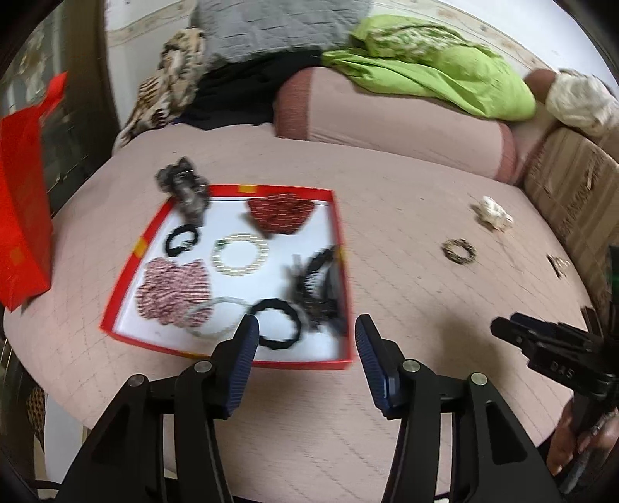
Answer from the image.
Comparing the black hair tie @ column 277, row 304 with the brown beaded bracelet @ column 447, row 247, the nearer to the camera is the black hair tie.
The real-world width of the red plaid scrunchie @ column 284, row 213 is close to 0.08 meters.
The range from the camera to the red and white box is 0.34 meters.
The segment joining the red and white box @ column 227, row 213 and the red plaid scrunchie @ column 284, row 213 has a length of 0.10 meters.
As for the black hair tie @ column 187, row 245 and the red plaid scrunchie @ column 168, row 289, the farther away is the black hair tie.
